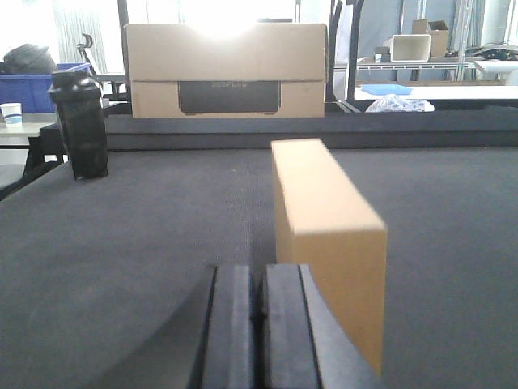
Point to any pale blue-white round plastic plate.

Can't see any pale blue-white round plastic plate.

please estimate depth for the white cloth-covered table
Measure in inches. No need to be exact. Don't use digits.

Can't see any white cloth-covered table.

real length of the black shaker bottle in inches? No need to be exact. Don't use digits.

Eight inches.

